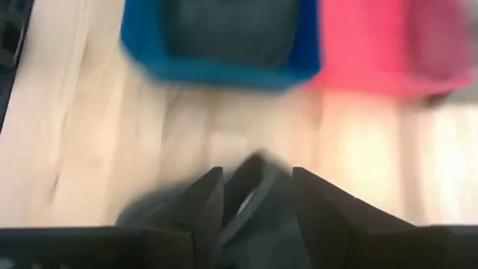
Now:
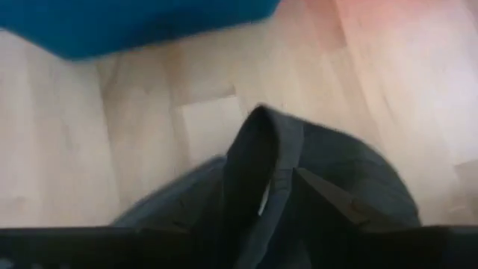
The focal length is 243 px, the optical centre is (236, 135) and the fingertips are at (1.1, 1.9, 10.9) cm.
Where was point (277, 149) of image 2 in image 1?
[262, 179]
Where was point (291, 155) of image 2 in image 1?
[267, 184]
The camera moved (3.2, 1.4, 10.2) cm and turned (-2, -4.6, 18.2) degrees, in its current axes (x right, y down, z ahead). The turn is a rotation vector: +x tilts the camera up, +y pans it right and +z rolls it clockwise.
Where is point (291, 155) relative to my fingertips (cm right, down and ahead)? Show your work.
Match in image 1: (267, 184)
Lens distortion: small
Corrected for the turn = (267, 184) rotated by (2, 4.6, -18.2) degrees = (299, 161)
Parallax in x = 299 − 291 = 8 px, too small to triangulate
Depth ≈ 14.5 cm
Right of the camera = (x − centre x) × depth / focal length = (291 − 236) × 14.5 / 243 = 3.3 cm
Down from the camera = (y − centre y) × depth / focal length = (155 − 135) × 14.5 / 243 = 1.2 cm
From the fingertips = (right, down, depth) − fingertips = (3.3, 1.2, 14.5) − (1.1, 1.9, 10.9) = (2.2, -0.7, 3.6) cm
If I closed now, would that point be between the fingertips? no
